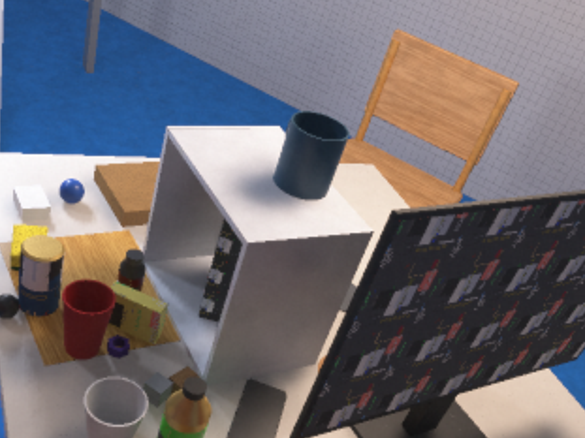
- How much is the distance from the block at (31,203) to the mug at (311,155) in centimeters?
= 58.2
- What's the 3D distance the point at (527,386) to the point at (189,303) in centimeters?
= 64.1
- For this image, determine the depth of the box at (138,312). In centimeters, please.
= 108.3
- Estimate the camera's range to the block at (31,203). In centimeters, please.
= 127.6
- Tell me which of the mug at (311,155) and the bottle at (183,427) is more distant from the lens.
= mug
